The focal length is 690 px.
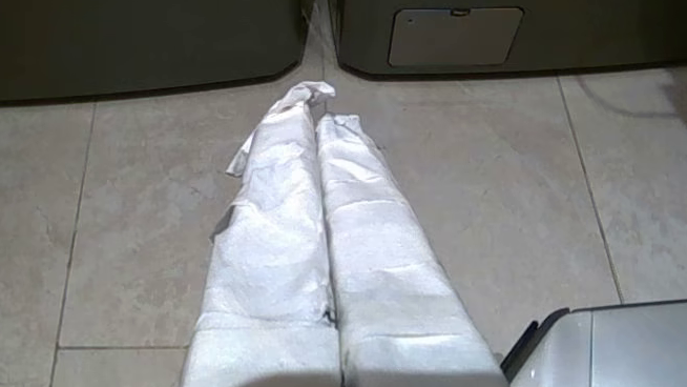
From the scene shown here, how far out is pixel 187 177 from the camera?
0.921 m

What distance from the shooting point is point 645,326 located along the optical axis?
0.580 m

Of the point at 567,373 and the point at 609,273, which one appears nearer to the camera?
the point at 567,373

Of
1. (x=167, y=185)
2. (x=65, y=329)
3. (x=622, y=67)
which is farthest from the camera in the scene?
(x=622, y=67)

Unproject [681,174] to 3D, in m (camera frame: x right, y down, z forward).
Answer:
(0.439, -0.027, 0.962)

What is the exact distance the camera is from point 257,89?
1000 mm

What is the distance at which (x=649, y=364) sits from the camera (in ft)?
1.860

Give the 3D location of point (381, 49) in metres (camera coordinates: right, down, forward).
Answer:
(0.049, -0.199, 0.950)

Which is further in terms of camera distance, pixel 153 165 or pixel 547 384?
pixel 153 165

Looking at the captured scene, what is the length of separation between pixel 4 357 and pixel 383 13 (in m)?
0.641

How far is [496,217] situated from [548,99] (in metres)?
0.215

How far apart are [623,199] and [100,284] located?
68.5cm

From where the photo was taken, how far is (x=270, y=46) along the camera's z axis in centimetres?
93.6

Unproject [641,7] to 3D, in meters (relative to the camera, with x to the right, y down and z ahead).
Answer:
(0.378, -0.241, 0.923)

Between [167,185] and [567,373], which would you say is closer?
[567,373]

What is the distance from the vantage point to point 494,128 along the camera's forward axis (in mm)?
985

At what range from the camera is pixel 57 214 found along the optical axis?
0.881 metres

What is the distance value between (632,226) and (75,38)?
0.759m

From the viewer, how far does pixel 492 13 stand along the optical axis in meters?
0.900

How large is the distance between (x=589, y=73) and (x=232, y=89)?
1.718 feet

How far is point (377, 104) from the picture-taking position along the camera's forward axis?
0.997m

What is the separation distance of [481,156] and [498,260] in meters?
0.154

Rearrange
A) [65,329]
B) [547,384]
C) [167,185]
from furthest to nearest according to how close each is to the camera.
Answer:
1. [167,185]
2. [65,329]
3. [547,384]
